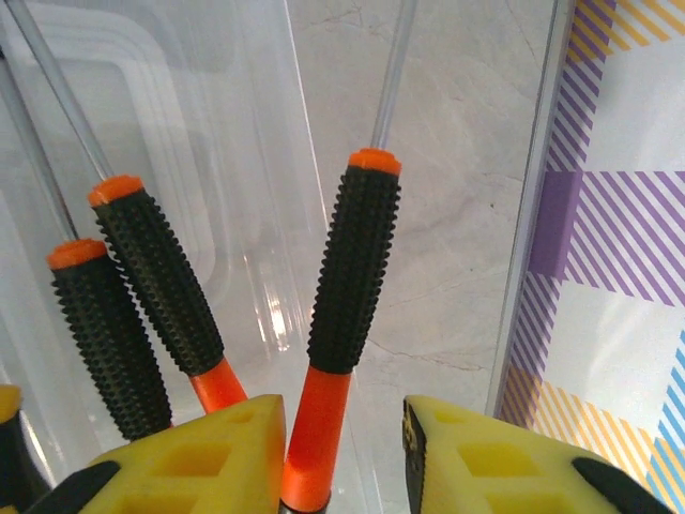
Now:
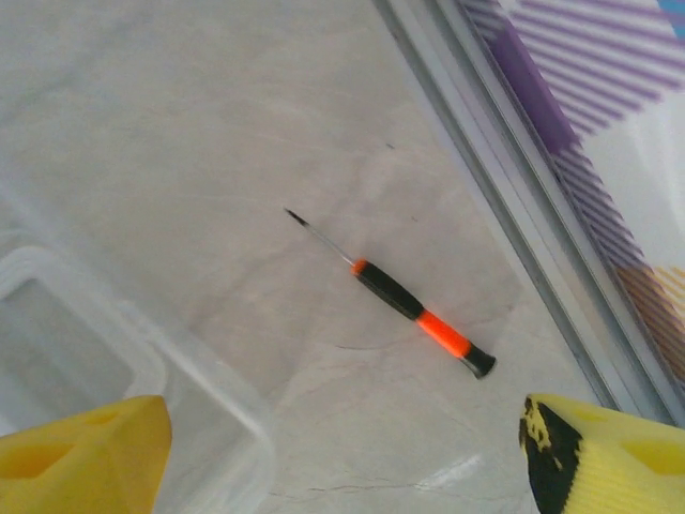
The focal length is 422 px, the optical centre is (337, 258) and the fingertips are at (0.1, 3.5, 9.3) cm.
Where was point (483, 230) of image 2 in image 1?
[498, 305]
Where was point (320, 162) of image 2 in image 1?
[447, 179]
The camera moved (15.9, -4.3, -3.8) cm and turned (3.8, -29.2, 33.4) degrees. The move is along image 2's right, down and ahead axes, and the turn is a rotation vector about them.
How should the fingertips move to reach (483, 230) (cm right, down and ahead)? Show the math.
Same point in image 1: (498, 305)
Lens distortion: small
Corrected for the turn = (498, 305) rotated by (-3.8, 29.2, -33.4) degrees = (836, 138)
Shift in x = 836 - 483 = 353 px
Pixels from centre = 836 - 337 = 499 px
Depth = (focal length * move right - pixels from centre * move ahead) / shift = (422 * 15.9 - 499 * (-3.8)) / 353 = (6709.8 - (-1896.2)) / 353 = 8606 / 353 = 24.4 cm
Right of the camera = (x - centre x) * depth / focal length = (483 - 337) * 24.4 / 422 = 8.4 cm
Down from the camera = (y - centre y) * depth / focal length = (230 - 258) * 24.4 / 422 = -1.6 cm
Offset = (right, down, depth) - fingertips = (8.4, -1.6, 24.4) - (0.1, 3.5, 9.3) = (8.3, -5.1, 15.1) cm
Is that point where the fingertips would close? no
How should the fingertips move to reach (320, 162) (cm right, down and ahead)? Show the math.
Same point in image 1: (447, 179)
Lens distortion: small
Corrected for the turn = (447, 179) rotated by (-3.8, 29.2, -33.4) degrees = (638, 57)
Shift in x = 638 - 320 = 318 px
Pixels from centre = 638 - 337 = 301 px
Depth = (focal length * move right - pixels from centre * move ahead) / shift = (422 * 15.9 - 301 * (-3.8)) / 318 = (6709.8 - (-1143.8)) / 318 = 7853.6 / 318 = 24.7 cm
Right of the camera = (x - centre x) * depth / focal length = (320 - 337) * 24.7 / 422 = -1.0 cm
Down from the camera = (y - centre y) * depth / focal length = (162 - 258) * 24.7 / 422 = -5.6 cm
Offset = (right, down, depth) - fingertips = (-1.0, -5.6, 24.7) - (0.1, 3.5, 9.3) = (-1.1, -9.1, 15.4) cm
Is that point where the fingertips would close? no
